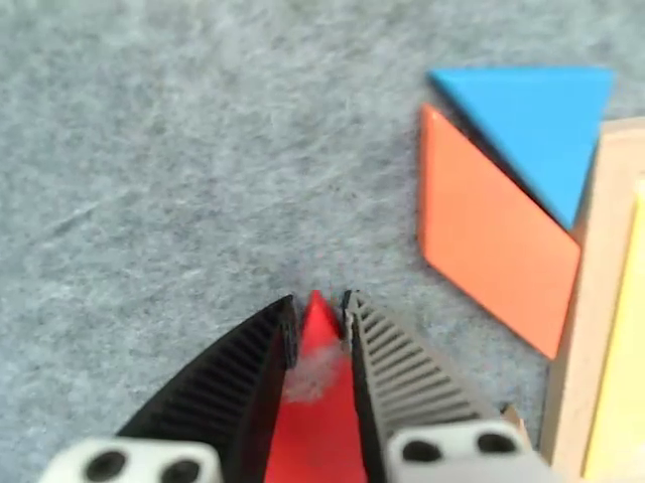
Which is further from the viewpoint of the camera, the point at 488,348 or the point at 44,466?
the point at 44,466

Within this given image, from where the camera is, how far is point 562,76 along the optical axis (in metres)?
0.080

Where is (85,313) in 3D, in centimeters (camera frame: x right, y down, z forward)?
(-5.6, 1.7, 10.9)

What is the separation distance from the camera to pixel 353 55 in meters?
0.081

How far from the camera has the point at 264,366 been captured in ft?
0.321

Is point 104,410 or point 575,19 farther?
point 104,410

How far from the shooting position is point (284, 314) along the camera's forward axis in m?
0.109

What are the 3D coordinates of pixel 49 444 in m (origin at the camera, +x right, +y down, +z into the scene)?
(-0.078, 0.058, 0.131)

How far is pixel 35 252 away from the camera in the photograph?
0.330 feet

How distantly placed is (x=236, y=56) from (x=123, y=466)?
70 mm

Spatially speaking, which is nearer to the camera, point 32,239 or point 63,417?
point 32,239

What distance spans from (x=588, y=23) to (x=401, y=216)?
0.155 feet

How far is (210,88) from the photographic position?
0.274 feet

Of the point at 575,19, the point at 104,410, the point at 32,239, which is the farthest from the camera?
the point at 104,410

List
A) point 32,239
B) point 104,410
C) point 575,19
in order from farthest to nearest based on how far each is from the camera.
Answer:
point 104,410
point 32,239
point 575,19

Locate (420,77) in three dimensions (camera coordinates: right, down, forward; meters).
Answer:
(0.018, -0.030, 0.083)

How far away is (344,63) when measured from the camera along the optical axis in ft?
0.267

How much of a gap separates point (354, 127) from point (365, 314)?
0.142ft

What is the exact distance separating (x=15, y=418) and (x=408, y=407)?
0.364 feet

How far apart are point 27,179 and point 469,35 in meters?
0.089

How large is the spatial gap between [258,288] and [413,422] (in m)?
0.045

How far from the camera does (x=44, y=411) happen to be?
4.89 inches

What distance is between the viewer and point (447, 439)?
7.3 cm
